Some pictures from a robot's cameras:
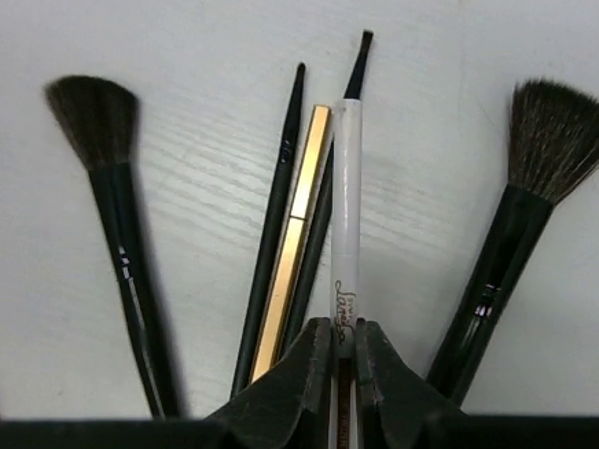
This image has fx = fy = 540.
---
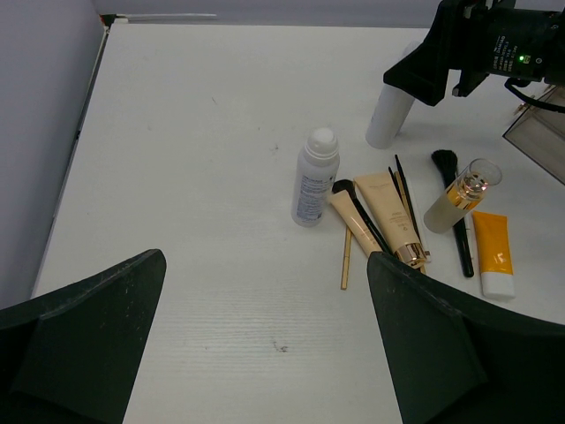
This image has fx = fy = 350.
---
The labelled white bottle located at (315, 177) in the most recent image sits 343 millimetres from the camera.
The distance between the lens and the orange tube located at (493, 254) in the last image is 417 millimetres.
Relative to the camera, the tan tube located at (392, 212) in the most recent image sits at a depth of 430 millimetres.
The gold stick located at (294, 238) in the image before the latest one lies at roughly 186 millimetres from the camera.
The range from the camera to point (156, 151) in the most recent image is 493 millimetres.
